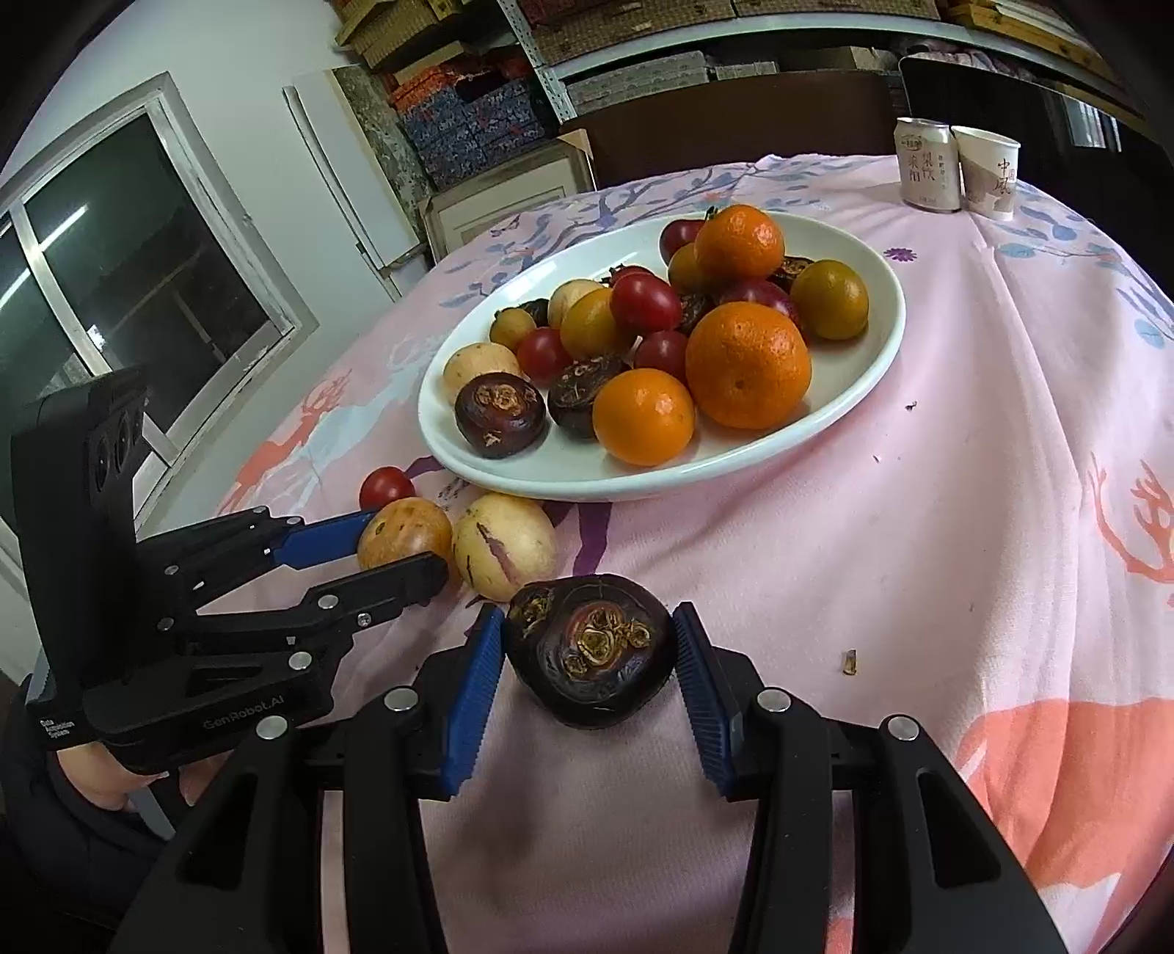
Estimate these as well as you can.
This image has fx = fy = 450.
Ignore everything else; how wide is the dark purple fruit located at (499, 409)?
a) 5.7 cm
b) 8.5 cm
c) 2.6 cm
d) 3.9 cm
d)
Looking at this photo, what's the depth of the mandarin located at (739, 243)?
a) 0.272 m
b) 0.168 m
b)
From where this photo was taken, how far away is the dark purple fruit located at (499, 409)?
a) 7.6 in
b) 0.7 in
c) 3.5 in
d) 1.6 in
a)
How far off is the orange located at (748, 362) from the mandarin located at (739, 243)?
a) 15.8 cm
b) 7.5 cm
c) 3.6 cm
b)
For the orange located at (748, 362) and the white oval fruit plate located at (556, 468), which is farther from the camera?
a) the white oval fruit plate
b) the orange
a)
